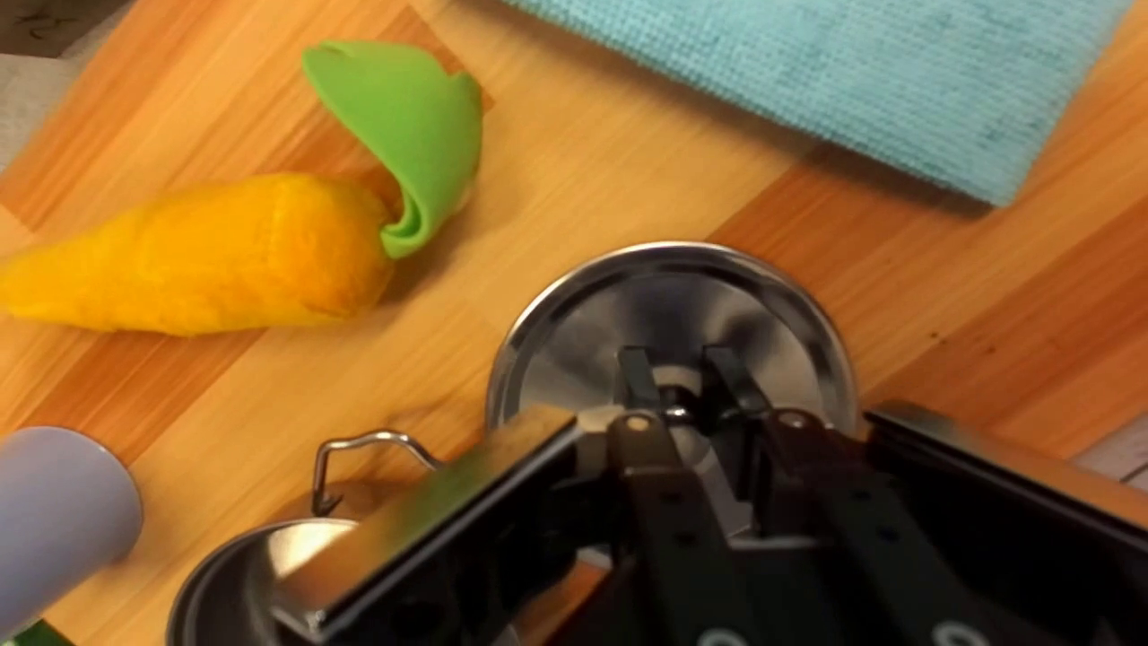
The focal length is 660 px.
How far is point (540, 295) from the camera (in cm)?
17.3
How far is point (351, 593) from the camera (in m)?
0.08
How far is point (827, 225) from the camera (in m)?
0.17
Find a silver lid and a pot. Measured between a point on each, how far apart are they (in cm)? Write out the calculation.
Silver lid: at (560, 368), depth: about 18.0 cm
Pot: at (216, 583), depth: about 18.5 cm
Difference across the image: about 11.4 cm
Depth difference = 18.5 - 18.0 = 0.5 cm
Distance = sqrt(difference across the image^2 + depth difference^2) = sqrt(11.4^2 + 0.5^2) = 11.4 cm
